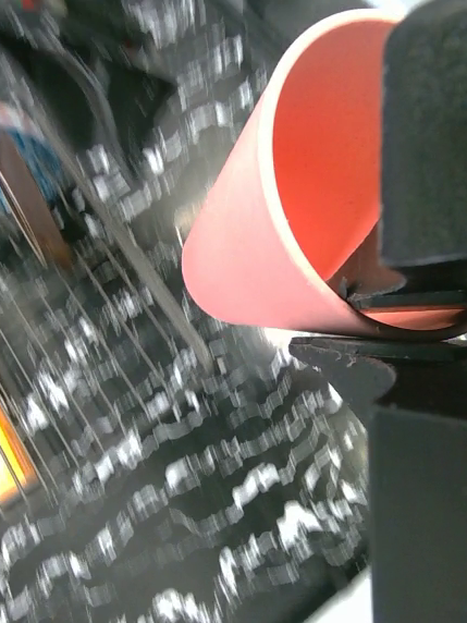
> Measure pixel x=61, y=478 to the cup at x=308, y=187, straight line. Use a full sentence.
The estimated distance from the cup at x=308, y=187 to pixel x=61, y=478 is 425 millimeters.
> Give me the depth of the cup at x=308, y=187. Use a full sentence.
From the look of it, the cup at x=308, y=187 is 184 millimeters from the camera.
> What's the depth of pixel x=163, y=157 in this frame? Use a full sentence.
The camera's distance to pixel x=163, y=157 comes out to 525 millimeters.
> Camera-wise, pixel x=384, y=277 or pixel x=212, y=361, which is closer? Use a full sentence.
Pixel x=384, y=277 and pixel x=212, y=361 differ in depth, and the closer of them is pixel x=384, y=277.
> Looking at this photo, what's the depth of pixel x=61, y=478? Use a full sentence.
Measured from the camera, pixel x=61, y=478 is 462 millimeters away.
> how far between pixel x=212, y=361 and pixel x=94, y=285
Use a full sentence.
The real-world distance between pixel x=212, y=361 and pixel x=94, y=285 is approximately 170 millimeters.
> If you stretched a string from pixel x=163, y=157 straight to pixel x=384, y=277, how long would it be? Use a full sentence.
The vector from pixel x=163, y=157 to pixel x=384, y=277 has a length of 502 millimeters.
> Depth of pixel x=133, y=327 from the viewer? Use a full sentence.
Measured from the camera, pixel x=133, y=327 is 485 millimeters away.
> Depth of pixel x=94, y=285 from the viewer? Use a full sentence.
The distance from the camera to pixel x=94, y=285 is 504 millimeters.
